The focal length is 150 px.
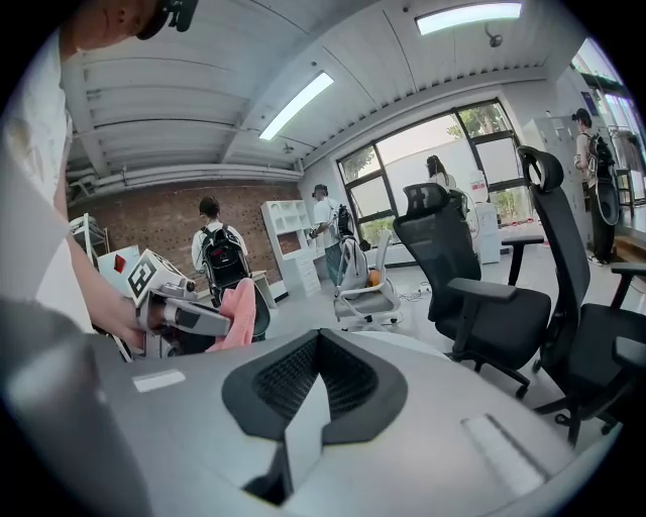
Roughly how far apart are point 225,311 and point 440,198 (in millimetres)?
1087

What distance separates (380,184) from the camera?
287.0 centimetres

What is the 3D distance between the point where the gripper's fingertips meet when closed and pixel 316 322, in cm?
185.5

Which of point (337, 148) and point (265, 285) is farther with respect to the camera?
point (337, 148)

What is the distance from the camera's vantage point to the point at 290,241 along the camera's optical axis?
125.60 inches

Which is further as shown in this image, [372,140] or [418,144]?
[372,140]

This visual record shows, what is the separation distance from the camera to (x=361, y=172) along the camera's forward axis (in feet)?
9.888

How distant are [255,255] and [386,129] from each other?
11.395ft

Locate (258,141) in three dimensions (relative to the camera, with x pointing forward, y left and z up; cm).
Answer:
(216.2, 108.0, 198.1)

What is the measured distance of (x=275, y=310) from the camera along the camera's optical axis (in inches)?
90.92

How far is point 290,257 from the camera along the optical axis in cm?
276.0

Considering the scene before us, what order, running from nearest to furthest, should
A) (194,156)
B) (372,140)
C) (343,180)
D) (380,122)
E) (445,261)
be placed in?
1. (445,261)
2. (194,156)
3. (380,122)
4. (372,140)
5. (343,180)

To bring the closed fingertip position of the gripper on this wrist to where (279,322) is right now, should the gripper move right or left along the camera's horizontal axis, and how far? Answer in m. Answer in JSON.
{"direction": "left", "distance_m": 0.600}

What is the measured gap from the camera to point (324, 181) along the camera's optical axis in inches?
130.27

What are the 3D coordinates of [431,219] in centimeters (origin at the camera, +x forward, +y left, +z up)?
(74.2, -62.2, 20.9)

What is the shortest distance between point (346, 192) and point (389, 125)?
161.3 centimetres

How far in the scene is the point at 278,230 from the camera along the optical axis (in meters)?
2.874

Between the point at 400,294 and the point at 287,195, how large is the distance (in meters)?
3.129

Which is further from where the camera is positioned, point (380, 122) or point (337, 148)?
point (337, 148)

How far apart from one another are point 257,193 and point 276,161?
33.90 inches

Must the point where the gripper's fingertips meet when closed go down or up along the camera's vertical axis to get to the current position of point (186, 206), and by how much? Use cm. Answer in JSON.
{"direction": "up", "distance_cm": 85.1}

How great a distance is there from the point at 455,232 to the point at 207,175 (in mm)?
3175

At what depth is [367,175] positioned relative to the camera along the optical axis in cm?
294.6

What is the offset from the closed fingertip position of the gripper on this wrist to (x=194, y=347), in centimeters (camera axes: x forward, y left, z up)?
(5.5, 17.5, -7.8)

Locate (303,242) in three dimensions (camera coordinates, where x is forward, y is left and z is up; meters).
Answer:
(3.384, 0.408, 0.305)

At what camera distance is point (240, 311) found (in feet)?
0.537

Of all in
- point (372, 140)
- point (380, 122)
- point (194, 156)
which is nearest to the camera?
point (194, 156)
